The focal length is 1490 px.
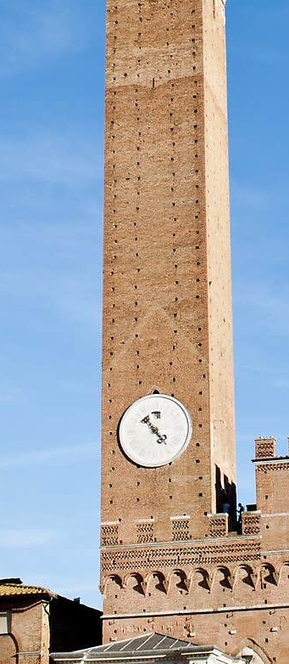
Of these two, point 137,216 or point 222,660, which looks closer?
point 222,660

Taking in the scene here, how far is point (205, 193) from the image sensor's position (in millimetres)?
47421

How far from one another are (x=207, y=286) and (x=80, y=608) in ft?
37.0

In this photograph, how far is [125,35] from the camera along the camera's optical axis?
5001 centimetres

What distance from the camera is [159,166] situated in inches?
1899

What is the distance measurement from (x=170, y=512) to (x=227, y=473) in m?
3.33

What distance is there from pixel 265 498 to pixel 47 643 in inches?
315

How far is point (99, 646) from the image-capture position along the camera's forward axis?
42.0 meters

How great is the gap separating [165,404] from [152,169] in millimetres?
7933

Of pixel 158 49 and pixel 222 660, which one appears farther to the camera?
pixel 158 49

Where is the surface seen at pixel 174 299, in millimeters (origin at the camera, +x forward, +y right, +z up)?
(46644, 931, 1028)

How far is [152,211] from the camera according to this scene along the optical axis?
157 feet

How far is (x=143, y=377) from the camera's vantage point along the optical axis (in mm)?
46273

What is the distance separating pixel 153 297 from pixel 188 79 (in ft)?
24.9

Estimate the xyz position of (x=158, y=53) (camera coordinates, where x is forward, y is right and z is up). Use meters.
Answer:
(49.48, 0.48, 9.35)

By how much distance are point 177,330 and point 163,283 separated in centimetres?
168

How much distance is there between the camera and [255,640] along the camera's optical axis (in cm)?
4310

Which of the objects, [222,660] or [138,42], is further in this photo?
[138,42]

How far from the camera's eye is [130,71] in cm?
4959

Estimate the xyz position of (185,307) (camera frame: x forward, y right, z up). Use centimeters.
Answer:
(4641, 127, 76)

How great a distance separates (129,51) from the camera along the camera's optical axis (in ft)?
163
